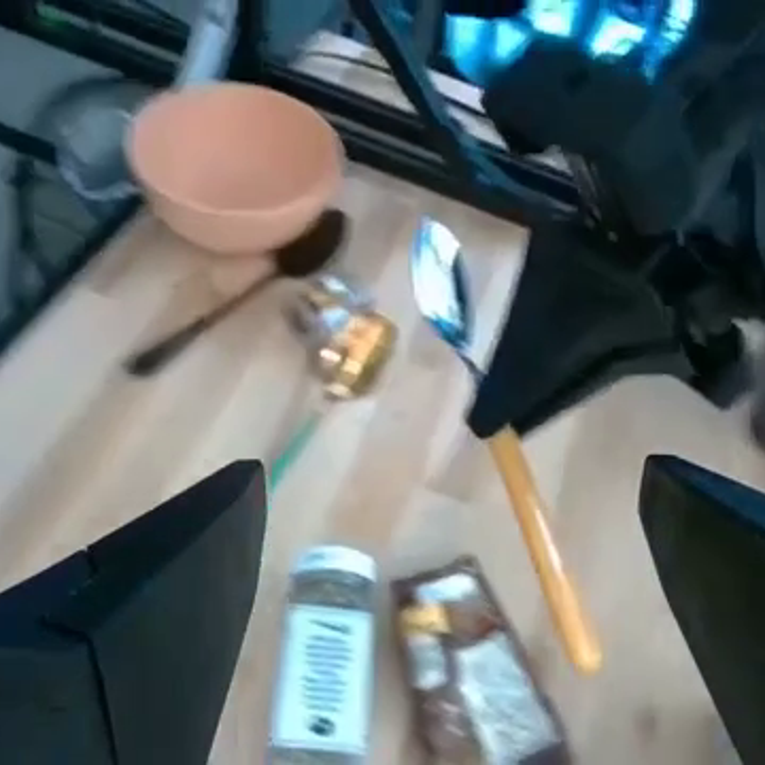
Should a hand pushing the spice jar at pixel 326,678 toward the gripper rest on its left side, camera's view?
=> yes
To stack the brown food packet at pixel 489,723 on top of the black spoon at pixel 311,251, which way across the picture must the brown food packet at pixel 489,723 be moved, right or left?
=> left
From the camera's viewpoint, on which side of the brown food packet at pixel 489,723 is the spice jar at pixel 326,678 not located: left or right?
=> right
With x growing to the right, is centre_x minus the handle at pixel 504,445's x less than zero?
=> yes
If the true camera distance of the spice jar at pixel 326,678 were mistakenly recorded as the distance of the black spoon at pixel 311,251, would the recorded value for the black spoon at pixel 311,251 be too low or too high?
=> too low
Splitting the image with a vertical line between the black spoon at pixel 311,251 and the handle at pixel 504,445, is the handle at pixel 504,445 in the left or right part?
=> right
